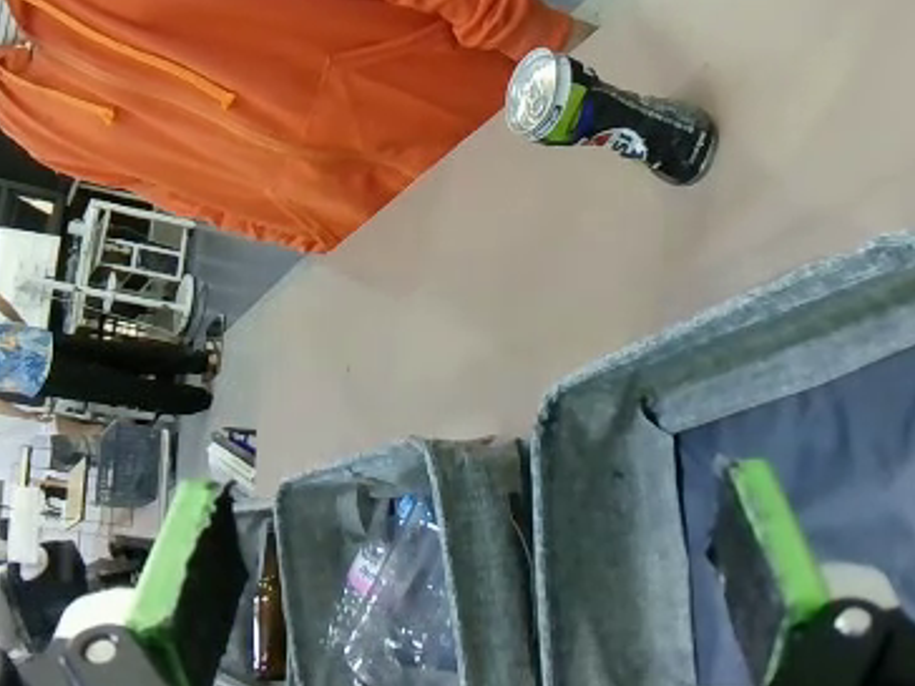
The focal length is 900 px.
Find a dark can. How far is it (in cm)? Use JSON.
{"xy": [561, 104], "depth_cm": 51.7}
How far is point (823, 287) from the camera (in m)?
0.387
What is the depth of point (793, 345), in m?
0.454
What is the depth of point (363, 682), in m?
0.729
